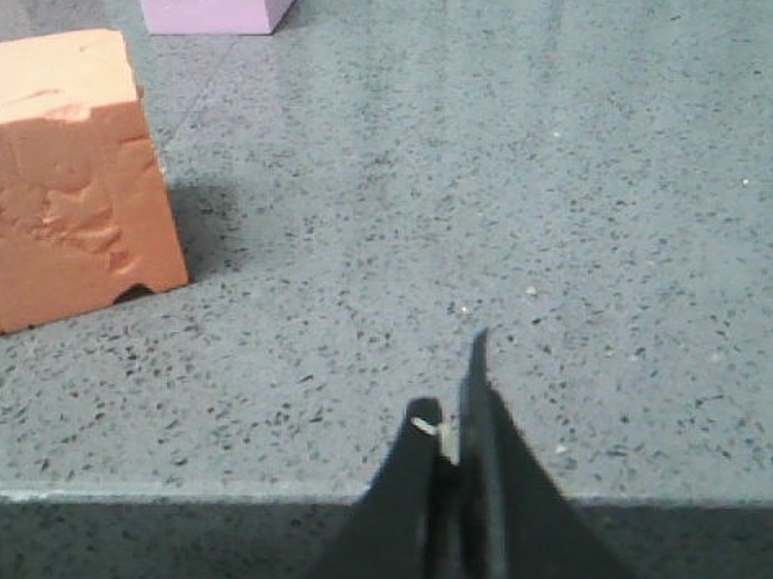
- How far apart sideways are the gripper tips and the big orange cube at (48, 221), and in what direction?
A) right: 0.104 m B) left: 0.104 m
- B
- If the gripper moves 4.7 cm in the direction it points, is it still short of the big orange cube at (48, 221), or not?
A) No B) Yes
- B
